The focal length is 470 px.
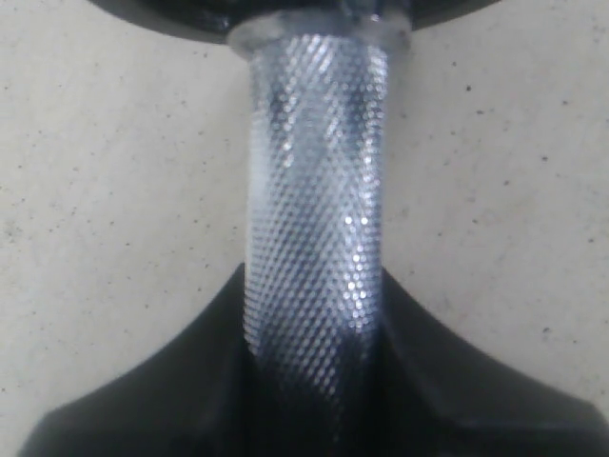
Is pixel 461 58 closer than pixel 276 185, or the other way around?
pixel 276 185

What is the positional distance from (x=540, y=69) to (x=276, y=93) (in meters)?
0.07

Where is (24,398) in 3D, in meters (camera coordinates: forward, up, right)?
(0.163, -0.066, -0.096)

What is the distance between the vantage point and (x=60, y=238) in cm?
16.2

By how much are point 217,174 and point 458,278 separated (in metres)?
0.08

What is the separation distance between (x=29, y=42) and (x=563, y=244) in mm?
184

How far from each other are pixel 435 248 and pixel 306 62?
6.4cm

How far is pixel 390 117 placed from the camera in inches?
5.16

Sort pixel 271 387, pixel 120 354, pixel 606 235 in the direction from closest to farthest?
pixel 271 387 → pixel 606 235 → pixel 120 354

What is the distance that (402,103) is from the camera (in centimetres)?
13.0

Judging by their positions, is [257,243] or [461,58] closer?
[257,243]

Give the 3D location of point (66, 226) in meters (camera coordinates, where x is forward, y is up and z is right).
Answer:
(0.161, -0.006, -0.081)

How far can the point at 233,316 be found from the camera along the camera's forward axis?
95mm

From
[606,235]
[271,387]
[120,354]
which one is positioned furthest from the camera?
[120,354]

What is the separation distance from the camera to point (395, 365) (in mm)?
79

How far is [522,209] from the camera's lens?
0.12 meters

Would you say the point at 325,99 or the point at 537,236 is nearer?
the point at 325,99

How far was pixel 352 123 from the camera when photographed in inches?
3.53

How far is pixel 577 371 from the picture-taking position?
0.12m

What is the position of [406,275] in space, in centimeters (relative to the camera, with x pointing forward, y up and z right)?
(12.8, -1.9, 2.8)

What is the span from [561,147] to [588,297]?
0.04 metres

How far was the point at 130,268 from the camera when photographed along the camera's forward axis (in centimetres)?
15.3

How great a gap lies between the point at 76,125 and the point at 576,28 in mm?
153
